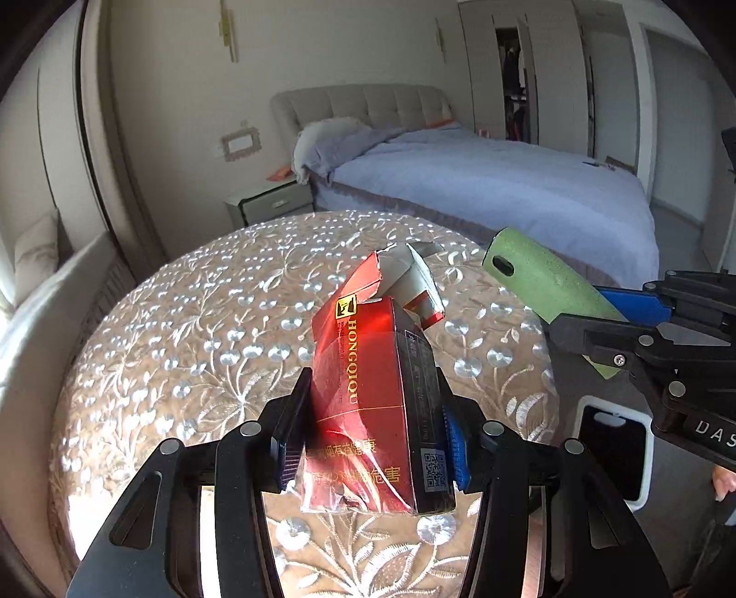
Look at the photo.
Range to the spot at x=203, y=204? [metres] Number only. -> 1.56
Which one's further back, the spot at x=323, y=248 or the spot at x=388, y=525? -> spot at x=323, y=248
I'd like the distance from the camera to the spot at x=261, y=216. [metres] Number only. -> 1.50
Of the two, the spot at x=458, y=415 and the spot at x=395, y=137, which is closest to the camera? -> spot at x=458, y=415
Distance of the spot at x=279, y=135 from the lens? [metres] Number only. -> 1.67
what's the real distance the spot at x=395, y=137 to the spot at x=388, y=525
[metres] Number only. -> 2.06
